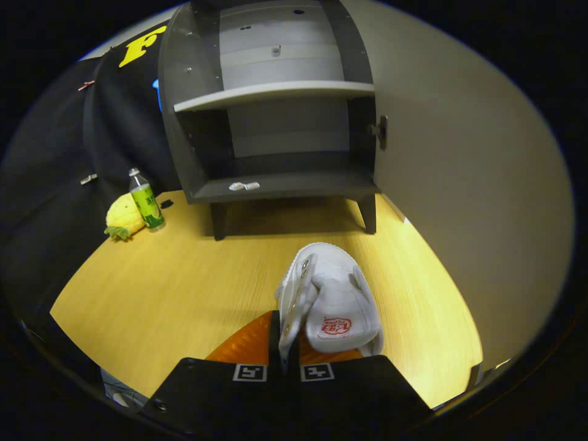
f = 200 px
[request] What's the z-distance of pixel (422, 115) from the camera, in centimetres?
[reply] 14.4
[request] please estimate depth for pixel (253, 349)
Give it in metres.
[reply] 0.083
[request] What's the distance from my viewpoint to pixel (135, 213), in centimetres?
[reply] 41.9
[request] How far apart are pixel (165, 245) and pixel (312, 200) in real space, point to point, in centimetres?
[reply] 39.7
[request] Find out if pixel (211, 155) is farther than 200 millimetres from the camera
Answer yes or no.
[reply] Yes.
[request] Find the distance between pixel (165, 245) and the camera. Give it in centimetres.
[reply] 40.2
